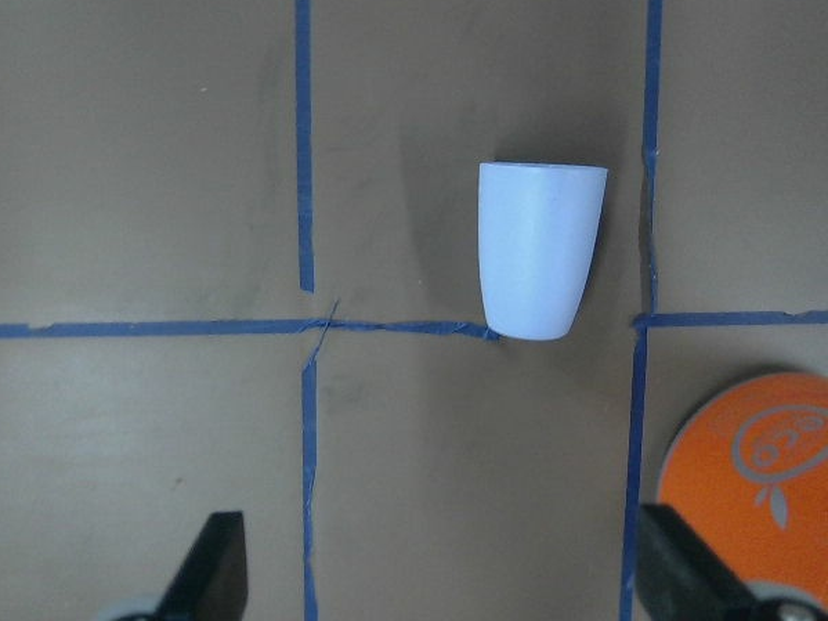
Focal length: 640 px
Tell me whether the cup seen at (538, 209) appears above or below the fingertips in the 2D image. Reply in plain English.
In the 2D image, the cup seen at (538, 209) is above the fingertips.

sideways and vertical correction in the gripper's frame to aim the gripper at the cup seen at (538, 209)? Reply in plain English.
To center the cup seen at (538, 209) on the tool axis, the gripper moves 7.3 cm to the right and 8.3 cm up.

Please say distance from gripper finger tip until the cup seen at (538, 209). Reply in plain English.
From the end effector fingertips to the cup seen at (538, 209) it is 25.0 cm.

